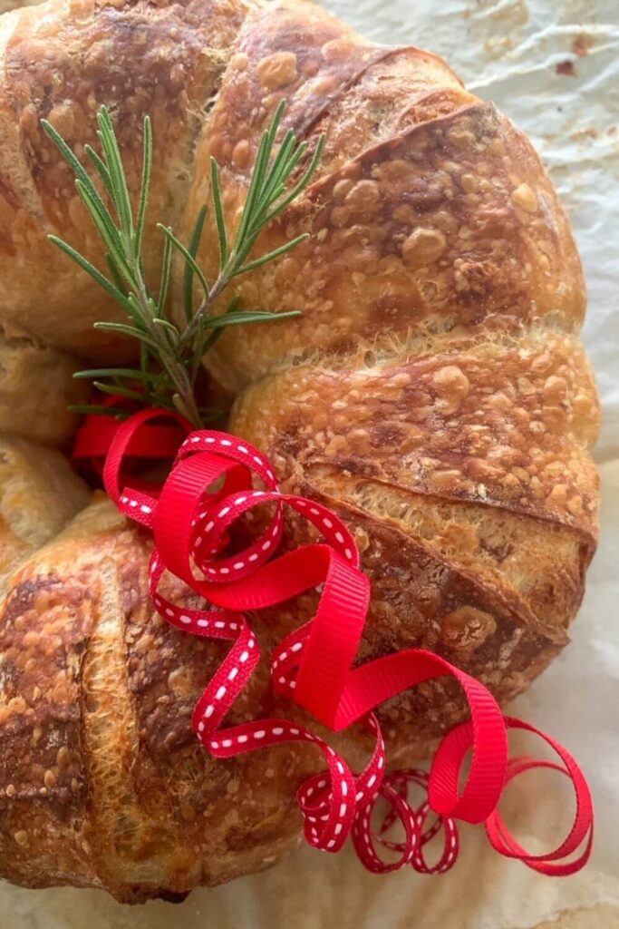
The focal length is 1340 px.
Could you tell me how far apart pixel [467, 250] and the rosemary sprig near [128, 263] really are, in inches?
As the crow flies, pixel [467, 250] to the rosemary sprig near [128, 263] is 3.4 inches.
How far away from the viewer does the rosemary sprig near [128, 263] sit, in inches?
The rosemary sprig near [128, 263] sits 13.0 inches from the camera.
what is distance of pixel [321, 382] to the camera
In inches, please.
The distance from the camera to pixel [321, 382] is 13.8 inches.
dist pixel [195, 83] to pixel [321, 382], in inches?
The vector from pixel [195, 83] to pixel [321, 382] has a length of 3.6 inches.
Need depth of pixel [149, 8] from the camera. In inches, please.
From the lens, pixel [149, 8] is about 14.4 inches away.
